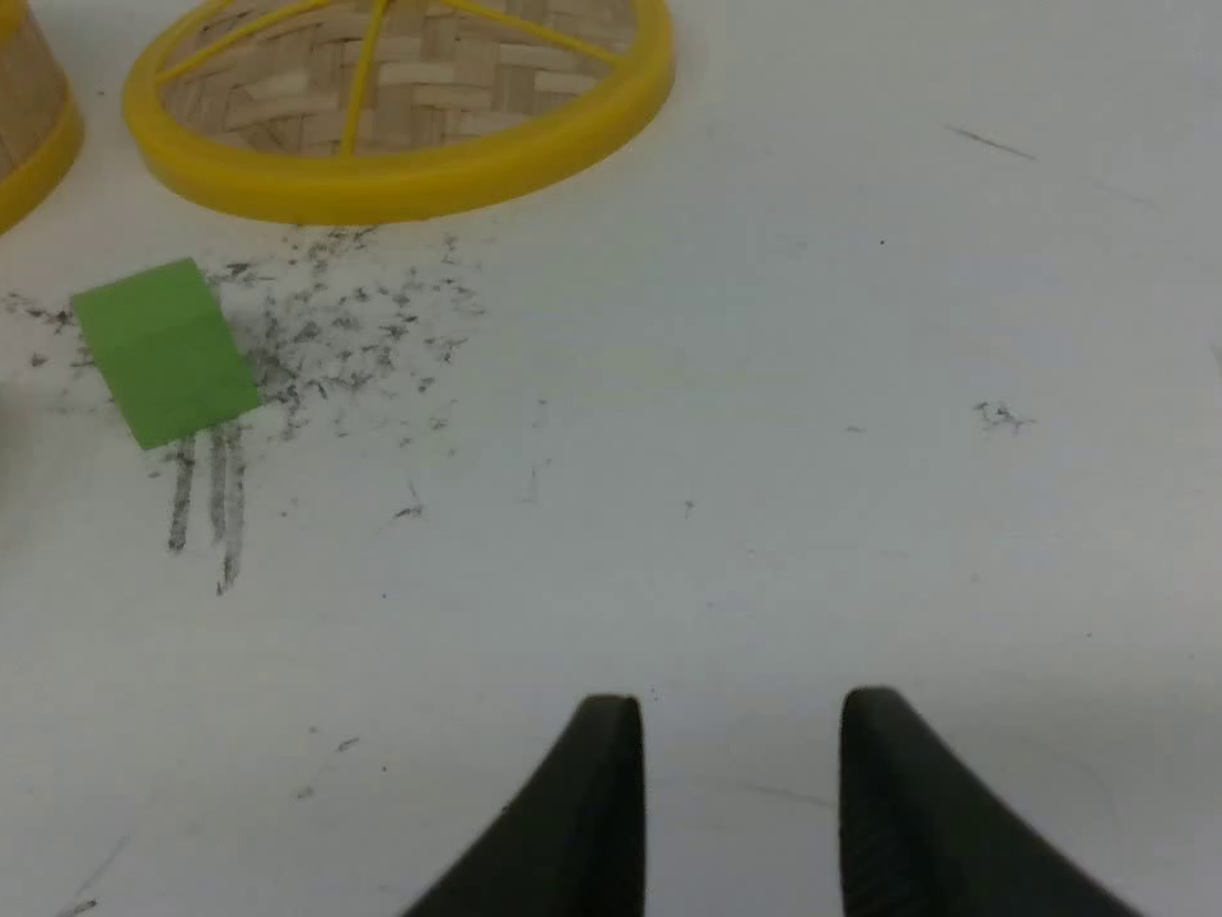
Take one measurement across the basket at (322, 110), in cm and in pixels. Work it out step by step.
Actual size ≈ 20.1 cm
Edge pixels: (126, 112), (654, 112)
Size in the image = 654 - 126 = 528 px
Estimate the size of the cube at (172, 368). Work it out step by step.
Actual size ≈ 4.6 cm
Edge pixels: (130, 276), (200, 428)
Size in the image = sqrt((200 - 130)^2 + (428 - 276)^2) = 167 px
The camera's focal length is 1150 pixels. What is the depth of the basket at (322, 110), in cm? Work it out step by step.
Distance from the camera = focal length * actual size / size in the image = 1150 * 20.1 / 528 = 43.8 cm
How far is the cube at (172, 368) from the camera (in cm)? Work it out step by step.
Distance from the camera = focal length * actual size / size in the image = 1150 * 4.6 / 167 = 31.7 cm
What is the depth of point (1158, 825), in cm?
23.0
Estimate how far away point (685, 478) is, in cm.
30.8
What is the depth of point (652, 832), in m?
0.234
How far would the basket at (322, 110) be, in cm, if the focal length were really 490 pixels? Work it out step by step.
Distance from the camera = focal length * actual size / size in the image = 490 * 20.1 / 528 = 18.7 cm
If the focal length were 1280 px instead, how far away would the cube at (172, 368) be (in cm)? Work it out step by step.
Distance from the camera = focal length * actual size / size in the image = 1280 * 4.6 / 167 = 35.3 cm
